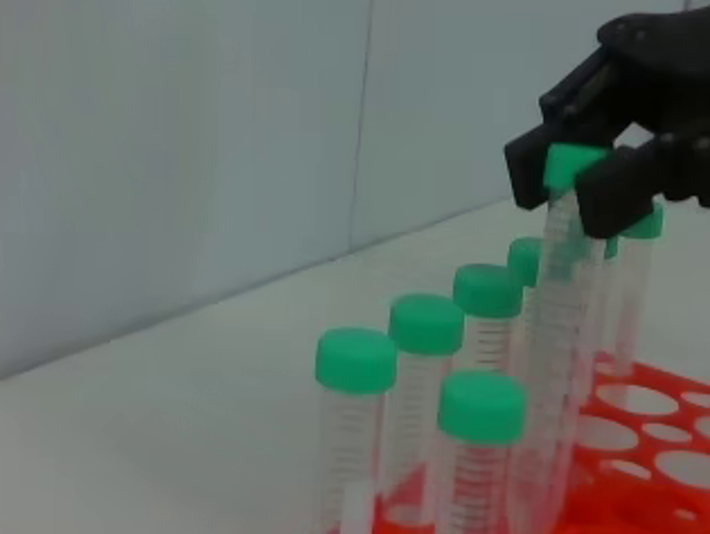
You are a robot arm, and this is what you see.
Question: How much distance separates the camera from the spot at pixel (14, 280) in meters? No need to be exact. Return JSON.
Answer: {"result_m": 0.57}

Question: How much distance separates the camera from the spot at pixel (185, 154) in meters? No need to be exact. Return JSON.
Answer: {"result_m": 0.63}

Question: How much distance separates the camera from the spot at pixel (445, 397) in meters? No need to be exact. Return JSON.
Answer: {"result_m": 0.33}

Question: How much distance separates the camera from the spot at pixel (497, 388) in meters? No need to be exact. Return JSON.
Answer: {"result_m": 0.34}

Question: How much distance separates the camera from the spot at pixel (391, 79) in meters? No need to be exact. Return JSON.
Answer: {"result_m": 0.74}

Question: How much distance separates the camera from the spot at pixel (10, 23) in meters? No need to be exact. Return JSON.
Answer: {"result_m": 0.52}

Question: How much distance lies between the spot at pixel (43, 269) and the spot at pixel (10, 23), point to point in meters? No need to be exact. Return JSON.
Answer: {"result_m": 0.11}

